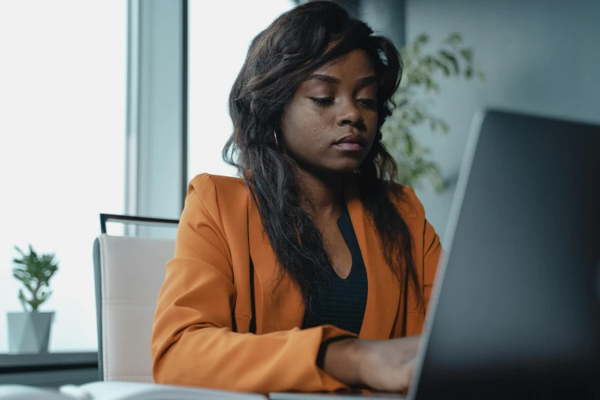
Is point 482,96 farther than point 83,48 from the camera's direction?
Yes

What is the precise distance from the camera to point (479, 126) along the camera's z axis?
451mm

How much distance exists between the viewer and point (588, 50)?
9.26ft

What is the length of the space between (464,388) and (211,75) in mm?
2306

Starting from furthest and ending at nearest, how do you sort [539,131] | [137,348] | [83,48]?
[83,48] → [137,348] → [539,131]

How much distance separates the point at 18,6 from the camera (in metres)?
1.94

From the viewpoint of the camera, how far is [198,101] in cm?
256

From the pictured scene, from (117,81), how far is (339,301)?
1497 millimetres

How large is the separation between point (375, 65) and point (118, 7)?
4.35ft

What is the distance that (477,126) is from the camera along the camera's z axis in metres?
0.45

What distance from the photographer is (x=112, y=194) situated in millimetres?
2238

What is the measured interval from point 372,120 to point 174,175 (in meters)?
1.34

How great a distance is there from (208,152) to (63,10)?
0.77m

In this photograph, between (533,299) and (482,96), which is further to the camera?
(482,96)

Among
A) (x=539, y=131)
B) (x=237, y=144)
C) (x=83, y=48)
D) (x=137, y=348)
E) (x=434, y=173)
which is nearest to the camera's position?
(x=539, y=131)

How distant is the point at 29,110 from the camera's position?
1954mm

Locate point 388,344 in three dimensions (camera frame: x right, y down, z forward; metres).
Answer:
(0.09, 0.15, 0.65)

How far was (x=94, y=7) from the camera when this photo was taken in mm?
2221

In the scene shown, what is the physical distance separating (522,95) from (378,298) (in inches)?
81.9

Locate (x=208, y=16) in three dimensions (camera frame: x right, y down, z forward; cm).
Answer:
(-38, -77, 263)

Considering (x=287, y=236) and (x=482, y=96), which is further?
(x=482, y=96)

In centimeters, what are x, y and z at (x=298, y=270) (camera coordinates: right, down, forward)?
(0, 13, 115)

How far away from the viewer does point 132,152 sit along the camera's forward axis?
2.37 metres
